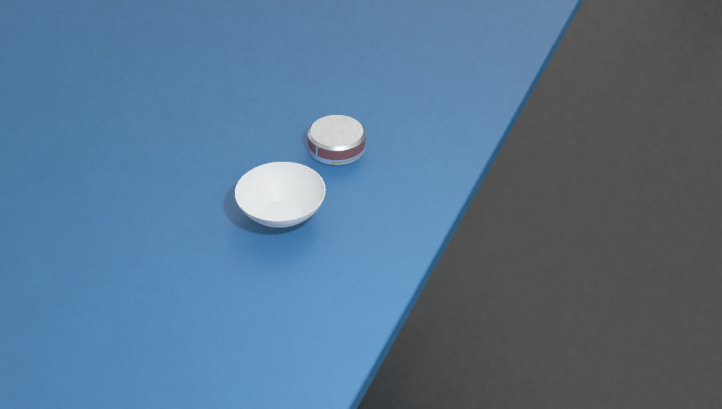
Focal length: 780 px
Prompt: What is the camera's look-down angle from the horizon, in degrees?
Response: 42 deg

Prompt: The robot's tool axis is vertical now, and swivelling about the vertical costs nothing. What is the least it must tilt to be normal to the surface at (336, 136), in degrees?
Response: 0 deg

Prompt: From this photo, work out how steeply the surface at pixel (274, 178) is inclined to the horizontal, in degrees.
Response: 51 deg

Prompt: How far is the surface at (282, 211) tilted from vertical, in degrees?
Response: 90 deg

